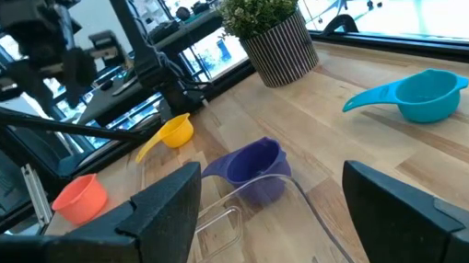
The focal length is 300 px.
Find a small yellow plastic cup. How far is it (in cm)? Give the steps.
Position in the image: (174, 133)
Edge pixels: (140, 150), (192, 124)
Apparent span = √((192 − 140)² + (150 − 124)²) = 58 px
True span ≈ 11.7 cm
Distance = focal length × true span / apparent span = 300 × 11.7 / 58 = 60.5 cm
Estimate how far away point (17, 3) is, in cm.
36.2
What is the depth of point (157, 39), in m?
1.07
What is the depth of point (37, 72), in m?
0.40
